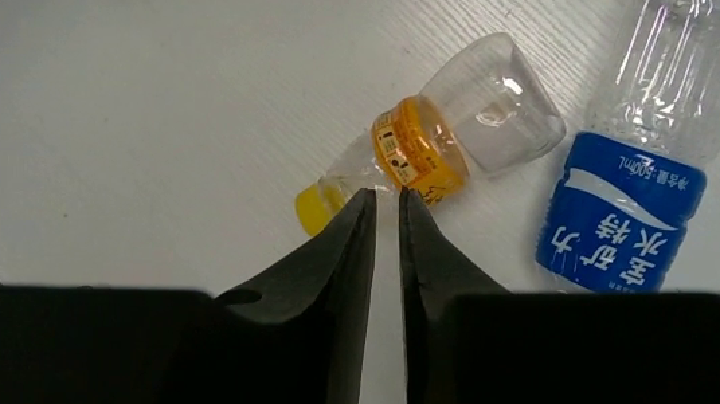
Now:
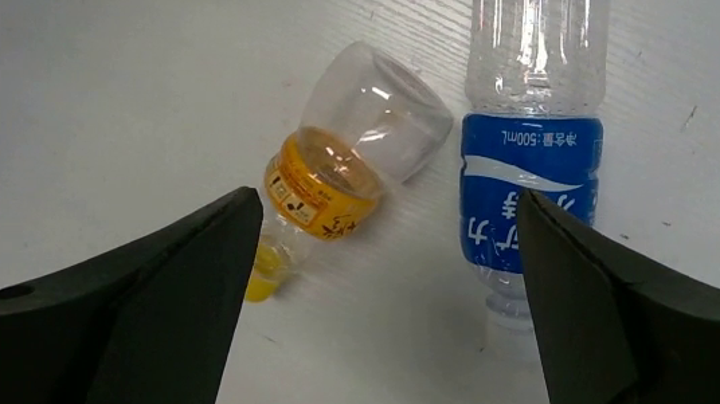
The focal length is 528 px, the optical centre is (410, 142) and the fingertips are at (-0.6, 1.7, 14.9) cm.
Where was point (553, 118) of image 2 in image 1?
[671, 159]
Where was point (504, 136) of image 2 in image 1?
[621, 161]
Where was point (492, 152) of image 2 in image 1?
[603, 172]
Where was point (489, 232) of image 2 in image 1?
[574, 244]
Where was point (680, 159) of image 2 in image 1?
out of view
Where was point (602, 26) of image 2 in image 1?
out of view
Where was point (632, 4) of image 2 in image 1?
out of view
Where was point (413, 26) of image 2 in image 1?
[543, 35]
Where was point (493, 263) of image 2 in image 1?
[566, 273]
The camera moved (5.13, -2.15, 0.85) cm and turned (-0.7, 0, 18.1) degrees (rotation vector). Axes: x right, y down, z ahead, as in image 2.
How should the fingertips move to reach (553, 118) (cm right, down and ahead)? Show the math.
Same point in image 1: (671, 159)
Lens distortion: small
Without the rotation = (671, 159) rotated by (0.7, 0, -18.1) degrees = (663, 71)
Shift in x = 663 − 553 = 110 px
Pixels from centre = 663 − 410 = 253 px
Depth = (focal length × move right − pixels from centre × move ahead) ÷ shift = (528 × 5.13 − 253 × 0.85) ÷ 110 = (2708.64 − 215.05) ÷ 110 = 2493.59 ÷ 110 = 22.7 cm
Right of the camera = (x − centre x) × depth ÷ focal length = (553 − 410) × 22.7 ÷ 528 = 6.1 cm
Down from the camera = (y − centre y) × depth ÷ focal length = (118 − 142) × 22.7 ÷ 528 = -1.0 cm
Offset = (right, down, depth) − fingertips = (6.1, -1.0, 22.7) − (-0.6, 1.7, 14.9) = (6.7, -2.7, 7.8) cm
Is that point where the fingertips would close? no
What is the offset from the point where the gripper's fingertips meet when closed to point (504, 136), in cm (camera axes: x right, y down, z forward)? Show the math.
Same point in image 1: (621, 161)
Lens distortion: small
Without the rotation = (621, 161) rotated by (0.7, 0, -18.1) degrees = (616, 88)
Shift in x = 616 − 504 = 112 px
Pixels from centre = 616 − 410 = 206 px
Depth = (focal length × move right − pixels from centre × move ahead) ÷ shift = (528 × 5.13 − 206 × 0.85) ÷ 112 = (2708.64 − 175.1) ÷ 112 = 2533.54 ÷ 112 = 22.6 cm
Right of the camera = (x − centre x) × depth ÷ focal length = (504 − 410) × 22.6 ÷ 528 = 4.0 cm
Down from the camera = (y − centre y) × depth ÷ focal length = (136 − 142) × 22.6 ÷ 528 = -0.3 cm
Offset = (right, down, depth) − fingertips = (4.0, -0.3, 22.6) − (-0.6, 1.7, 14.9) = (4.6, -2.0, 7.7) cm
Is that point where the fingertips would close? no
